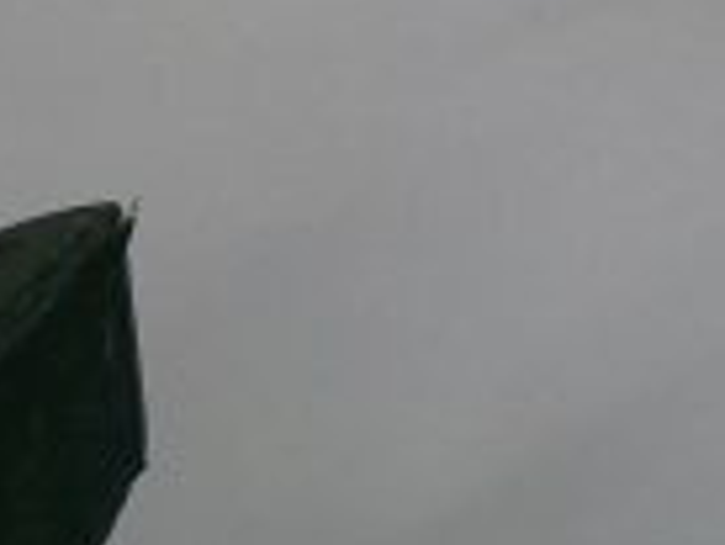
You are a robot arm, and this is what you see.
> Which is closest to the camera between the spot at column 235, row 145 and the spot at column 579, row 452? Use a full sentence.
In the depth comparison of the spot at column 235, row 145 and the spot at column 579, row 452, the closer one is the spot at column 579, row 452.
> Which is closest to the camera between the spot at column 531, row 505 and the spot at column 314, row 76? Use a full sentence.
In the depth comparison of the spot at column 531, row 505 and the spot at column 314, row 76, the closer one is the spot at column 531, row 505.
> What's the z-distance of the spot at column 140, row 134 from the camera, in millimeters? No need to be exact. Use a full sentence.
From the lens, the spot at column 140, row 134 is about 241 mm away.
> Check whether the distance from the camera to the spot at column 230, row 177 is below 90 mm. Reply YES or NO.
NO.
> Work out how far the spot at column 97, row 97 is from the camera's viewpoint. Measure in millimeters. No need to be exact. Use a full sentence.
From where the picture was taken, the spot at column 97, row 97 is about 249 mm away.
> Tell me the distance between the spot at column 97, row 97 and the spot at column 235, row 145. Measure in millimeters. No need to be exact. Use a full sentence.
A string stretched from the spot at column 97, row 97 to the spot at column 235, row 145 would measure 33 mm.
